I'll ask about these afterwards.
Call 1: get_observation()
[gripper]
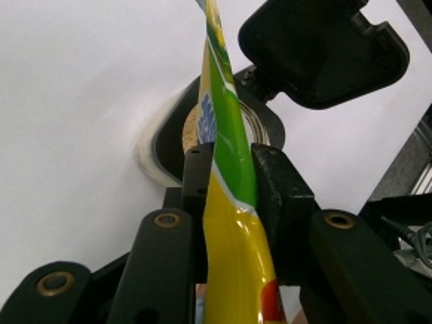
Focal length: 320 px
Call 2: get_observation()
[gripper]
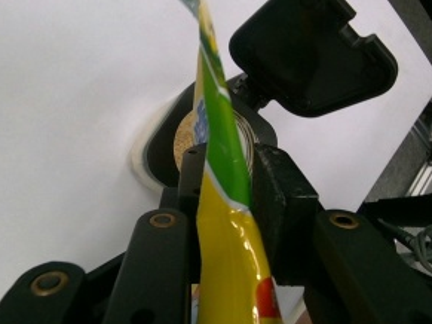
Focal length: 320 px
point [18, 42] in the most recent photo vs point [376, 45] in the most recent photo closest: point [376, 45] in the most recent photo
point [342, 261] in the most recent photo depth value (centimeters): 6.4
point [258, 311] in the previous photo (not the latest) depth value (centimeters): 6.8
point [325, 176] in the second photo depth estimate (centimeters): 34.1
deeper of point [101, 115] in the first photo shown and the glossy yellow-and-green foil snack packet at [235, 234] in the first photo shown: point [101, 115] in the first photo shown
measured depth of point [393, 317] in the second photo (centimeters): 5.1
